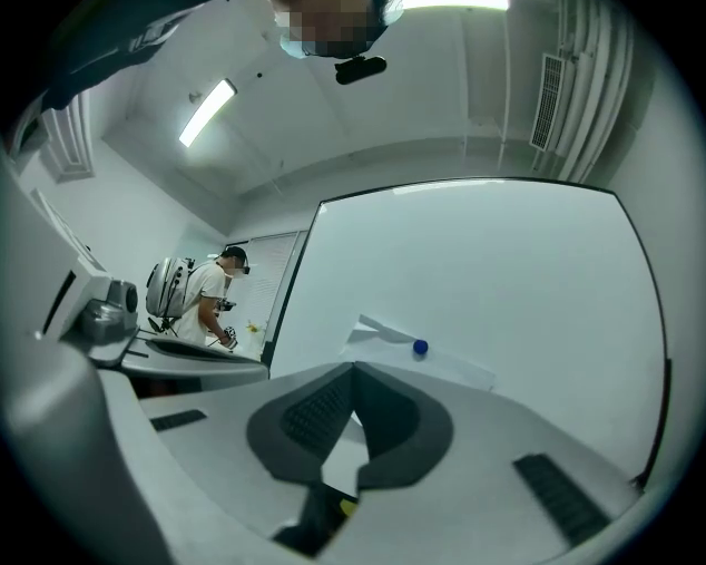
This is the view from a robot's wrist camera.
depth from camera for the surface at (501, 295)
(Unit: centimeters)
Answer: 27.5 centimeters.
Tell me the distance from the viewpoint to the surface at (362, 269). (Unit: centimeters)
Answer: 44.2 centimeters.
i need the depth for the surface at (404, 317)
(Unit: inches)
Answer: 13.7 inches.
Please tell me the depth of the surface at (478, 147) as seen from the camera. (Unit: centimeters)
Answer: 143.2 centimeters.
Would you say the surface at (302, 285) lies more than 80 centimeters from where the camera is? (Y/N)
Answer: N.
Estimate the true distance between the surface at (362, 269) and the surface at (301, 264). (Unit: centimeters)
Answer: 23.2 centimeters.
